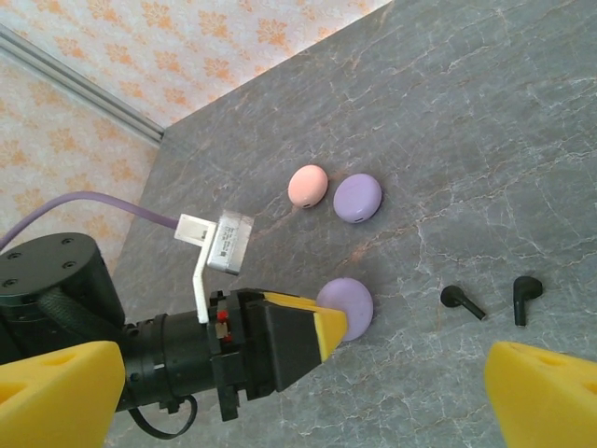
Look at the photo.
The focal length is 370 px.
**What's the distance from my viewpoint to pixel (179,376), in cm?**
22.7 cm

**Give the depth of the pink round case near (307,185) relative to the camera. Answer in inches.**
15.7 in

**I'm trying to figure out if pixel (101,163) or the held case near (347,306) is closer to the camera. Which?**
the held case near (347,306)

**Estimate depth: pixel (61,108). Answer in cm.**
73.7 cm

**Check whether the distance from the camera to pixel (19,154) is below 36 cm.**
no

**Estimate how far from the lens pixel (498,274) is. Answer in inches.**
10.1 in

